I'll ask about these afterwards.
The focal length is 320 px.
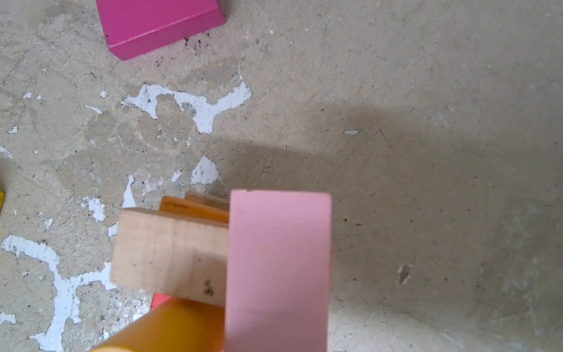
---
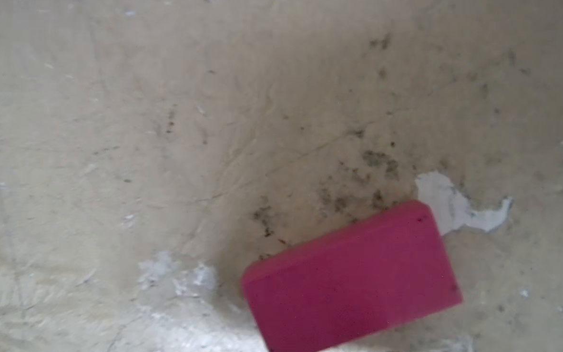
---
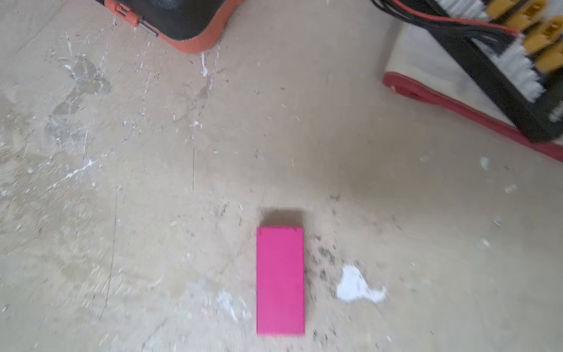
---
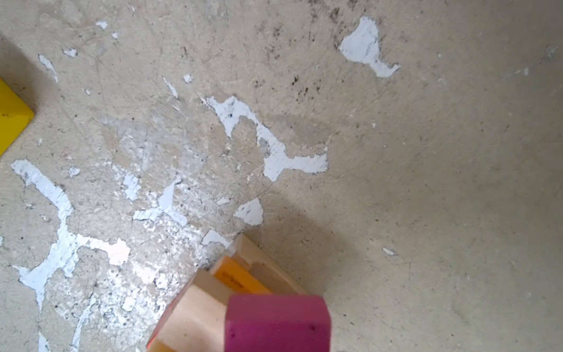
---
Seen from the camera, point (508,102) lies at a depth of 174 mm.
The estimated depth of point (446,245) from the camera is 179 mm.
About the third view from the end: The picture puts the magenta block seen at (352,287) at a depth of 95 mm.
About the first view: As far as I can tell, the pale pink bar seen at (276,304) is 87 mm from the camera.
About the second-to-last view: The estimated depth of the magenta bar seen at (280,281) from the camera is 188 mm.
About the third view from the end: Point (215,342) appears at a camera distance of 116 mm.
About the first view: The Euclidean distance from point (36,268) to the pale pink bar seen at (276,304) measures 160 mm.
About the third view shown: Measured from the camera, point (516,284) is 201 mm away.
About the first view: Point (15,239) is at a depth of 174 mm.
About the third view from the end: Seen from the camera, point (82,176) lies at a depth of 116 mm.
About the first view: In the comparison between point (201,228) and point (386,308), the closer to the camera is point (201,228).
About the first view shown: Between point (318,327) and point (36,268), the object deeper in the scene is point (36,268).
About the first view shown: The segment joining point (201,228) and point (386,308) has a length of 102 mm.
